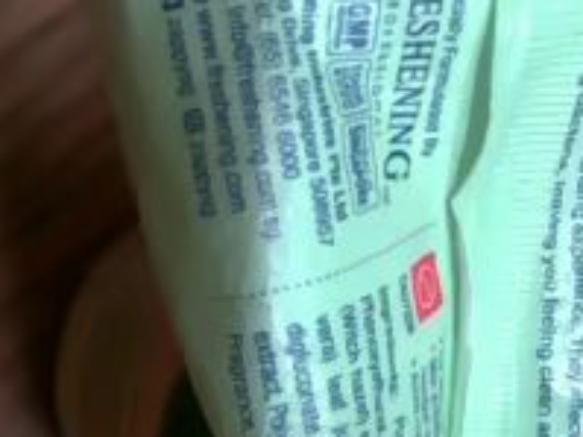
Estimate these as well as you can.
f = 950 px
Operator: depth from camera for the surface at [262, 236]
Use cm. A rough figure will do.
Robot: 7cm.
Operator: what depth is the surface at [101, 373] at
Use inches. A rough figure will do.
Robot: 6in.
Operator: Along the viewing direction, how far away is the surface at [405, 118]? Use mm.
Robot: 76mm.
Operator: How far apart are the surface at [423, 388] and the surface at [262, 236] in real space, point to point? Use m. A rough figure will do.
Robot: 0.02m.
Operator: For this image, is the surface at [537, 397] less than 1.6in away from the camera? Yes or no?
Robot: No.
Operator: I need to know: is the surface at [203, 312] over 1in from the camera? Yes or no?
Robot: Yes.
